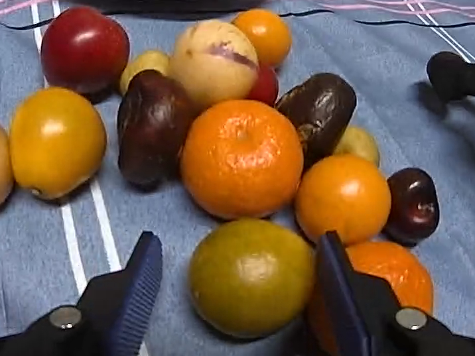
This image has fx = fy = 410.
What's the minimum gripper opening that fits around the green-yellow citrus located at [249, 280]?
37 mm
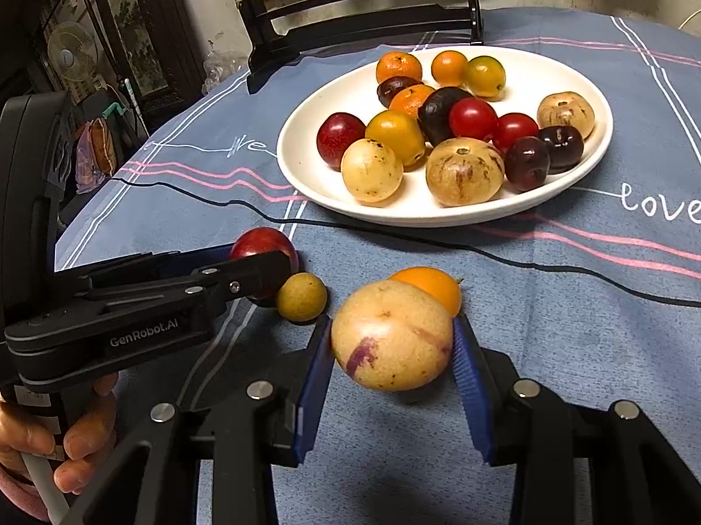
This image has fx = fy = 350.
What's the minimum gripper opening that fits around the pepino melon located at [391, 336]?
39 mm
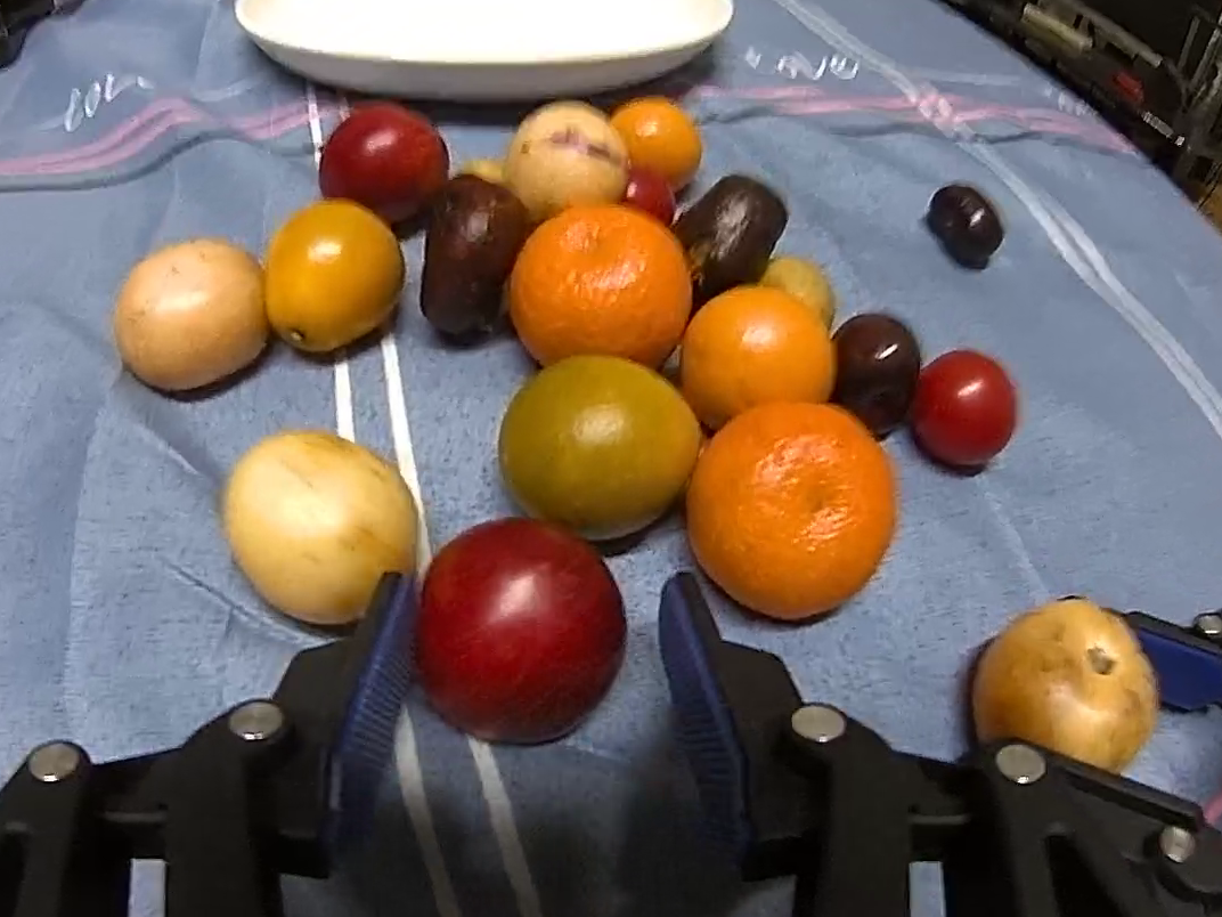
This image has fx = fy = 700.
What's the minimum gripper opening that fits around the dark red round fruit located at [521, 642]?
35 mm
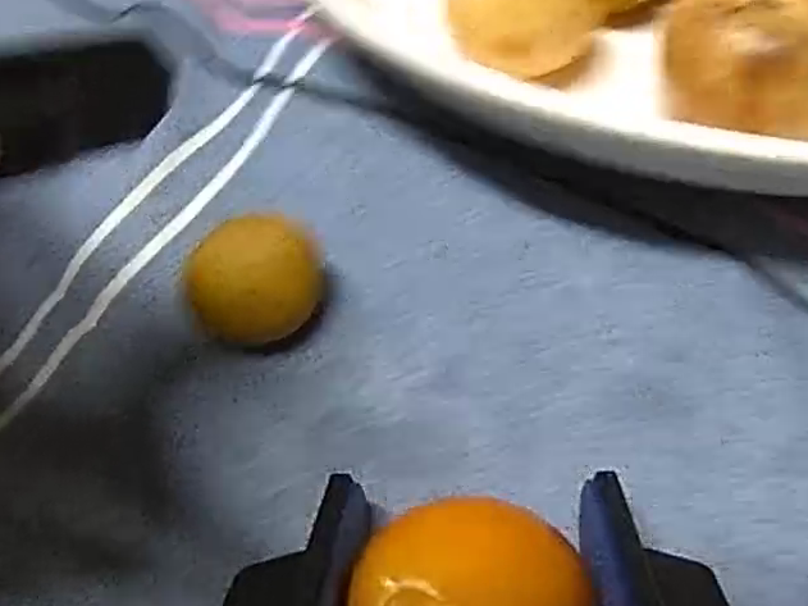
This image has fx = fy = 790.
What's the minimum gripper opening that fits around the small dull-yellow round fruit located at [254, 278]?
28 mm
